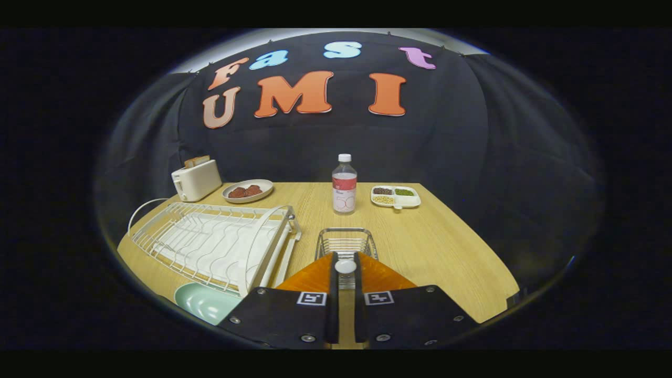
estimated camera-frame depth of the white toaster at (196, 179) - 47.3 cm
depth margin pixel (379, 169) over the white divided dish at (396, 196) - 26.6 cm
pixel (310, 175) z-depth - 79.3 cm
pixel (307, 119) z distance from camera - 67.0 cm
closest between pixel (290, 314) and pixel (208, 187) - Pixel (290, 314)
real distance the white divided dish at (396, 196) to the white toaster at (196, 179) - 71.5 cm
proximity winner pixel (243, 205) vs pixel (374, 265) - Pixel (374, 265)
